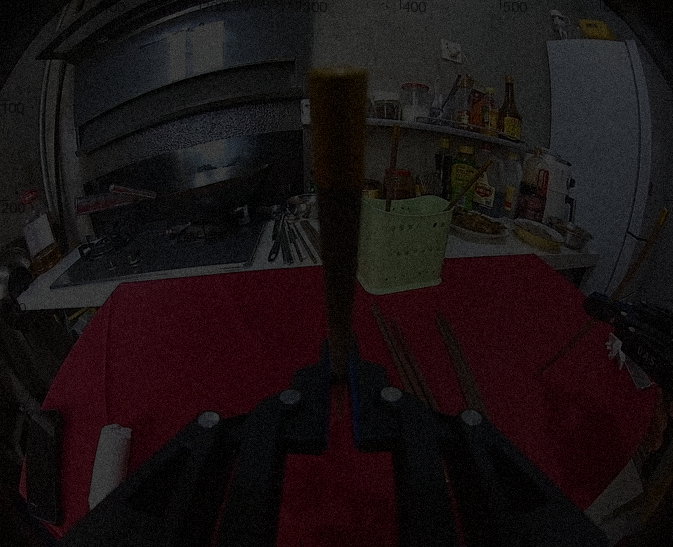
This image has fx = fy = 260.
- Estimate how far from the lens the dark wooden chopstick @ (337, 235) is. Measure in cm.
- 4.7 cm
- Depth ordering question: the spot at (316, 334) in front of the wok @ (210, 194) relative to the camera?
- yes
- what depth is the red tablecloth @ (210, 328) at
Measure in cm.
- 32.6 cm
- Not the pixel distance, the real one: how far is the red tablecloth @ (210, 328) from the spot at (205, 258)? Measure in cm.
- 23.1 cm
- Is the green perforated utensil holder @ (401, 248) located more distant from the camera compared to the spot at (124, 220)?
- no
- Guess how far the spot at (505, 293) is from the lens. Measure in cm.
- 38.9 cm
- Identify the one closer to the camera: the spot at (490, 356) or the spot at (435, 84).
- the spot at (490, 356)
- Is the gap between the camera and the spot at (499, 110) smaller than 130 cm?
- yes
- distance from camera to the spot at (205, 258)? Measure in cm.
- 49.8 cm
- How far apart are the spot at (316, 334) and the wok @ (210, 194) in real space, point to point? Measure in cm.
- 37.8 cm
